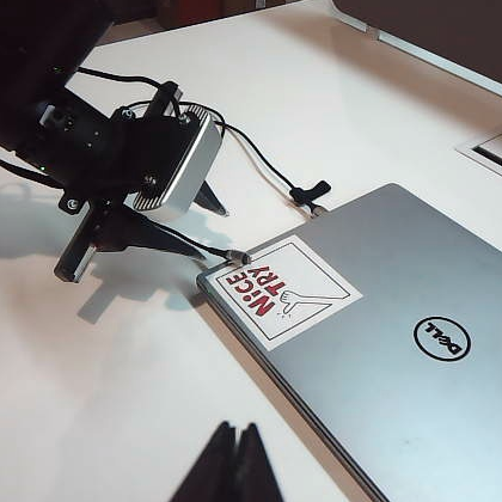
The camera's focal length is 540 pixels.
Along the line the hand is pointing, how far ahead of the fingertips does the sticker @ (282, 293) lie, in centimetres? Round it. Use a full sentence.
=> The forward offset of the sticker @ (282, 293) from the gripper's fingertips along the approach axis is 28 cm.
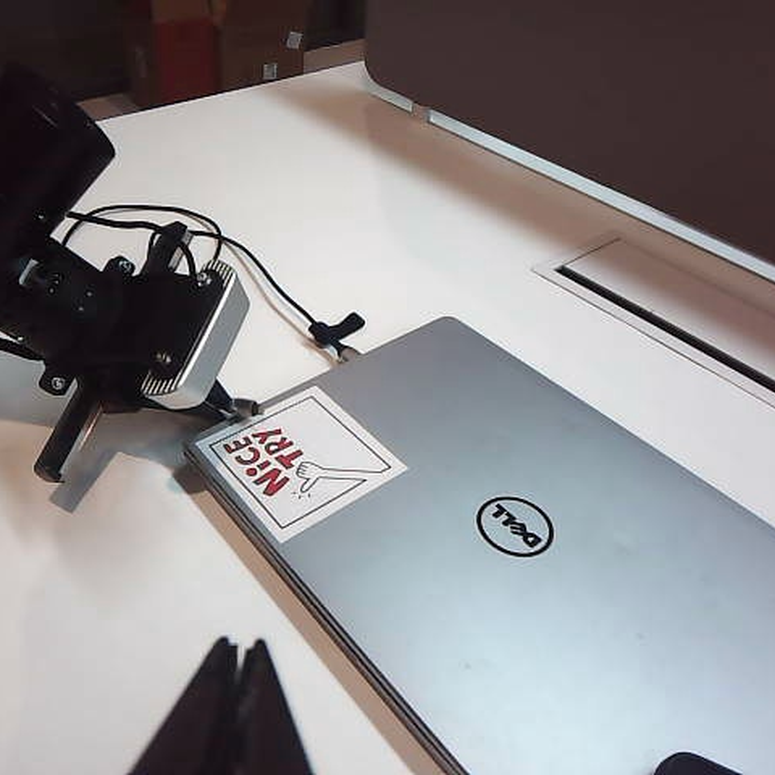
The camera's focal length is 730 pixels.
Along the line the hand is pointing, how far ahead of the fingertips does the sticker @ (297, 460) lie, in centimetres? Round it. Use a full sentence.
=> The forward offset of the sticker @ (297, 460) from the gripper's fingertips along the approach axis is 28 cm.
